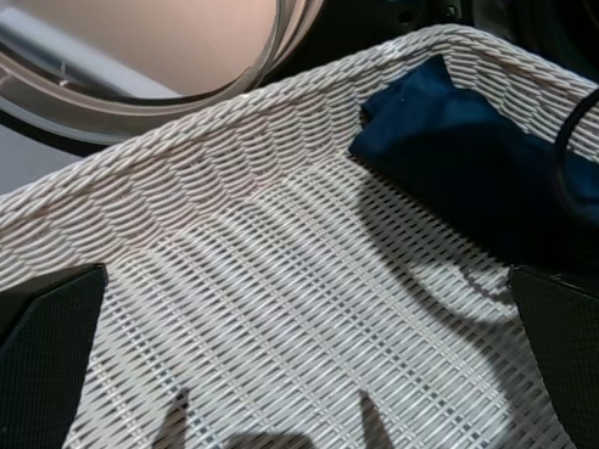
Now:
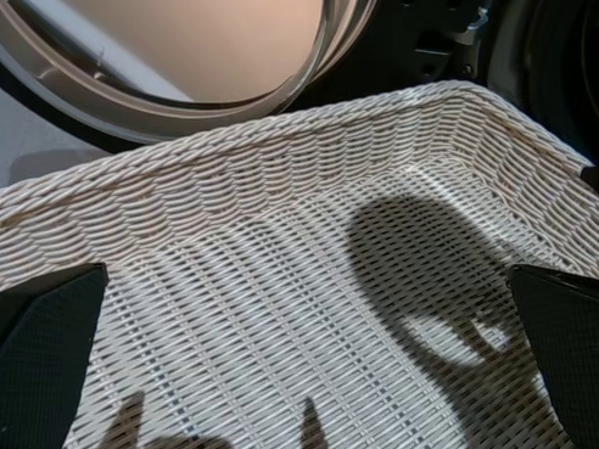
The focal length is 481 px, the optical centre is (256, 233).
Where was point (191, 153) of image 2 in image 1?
[163, 144]
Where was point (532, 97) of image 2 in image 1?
[524, 28]
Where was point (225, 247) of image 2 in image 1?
[217, 235]
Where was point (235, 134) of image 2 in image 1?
[207, 118]
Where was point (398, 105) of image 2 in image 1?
[378, 60]
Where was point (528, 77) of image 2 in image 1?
[517, 7]
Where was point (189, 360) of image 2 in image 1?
[194, 354]
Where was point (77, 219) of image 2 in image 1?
[58, 228]
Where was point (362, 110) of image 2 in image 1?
[339, 72]
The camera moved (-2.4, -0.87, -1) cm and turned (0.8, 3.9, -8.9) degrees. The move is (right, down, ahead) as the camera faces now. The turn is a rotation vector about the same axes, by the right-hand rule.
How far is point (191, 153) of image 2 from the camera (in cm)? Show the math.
In image 1: (163, 144)
Lens distortion: small
With the camera's turn undone = (163, 144) rotated by (-0.8, -3.9, 8.9) degrees = (144, 134)
Disparity in x = 144 − 191 = -47 px
Pixels from centre = 144 − 256 = -112 px
Depth = (focal length × move right − pixels from centre × move ahead) / disparity = (481 × (-2.4) − (-112) × (-1)) / (-47) = (-1154.4 − 112) / (-47) = -1266.4 / (-47) = 26.9 cm
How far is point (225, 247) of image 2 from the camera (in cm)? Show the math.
In image 1: (217, 235)
Lens distortion: small
With the camera's turn undone = (217, 235) rotated by (-0.8, -3.9, 8.9) degrees = (184, 233)
Disparity in x = 184 − 225 = -41 px
Pixels from centre = 184 − 256 = -72 px
Depth = (focal length × move right − pixels from centre × move ahead) / disparity = (481 × (-2.4) − (-72) × (-1)) / (-41) = (-1154.4 − 72) / (-41) = -1226.4 / (-41) = 29.9 cm
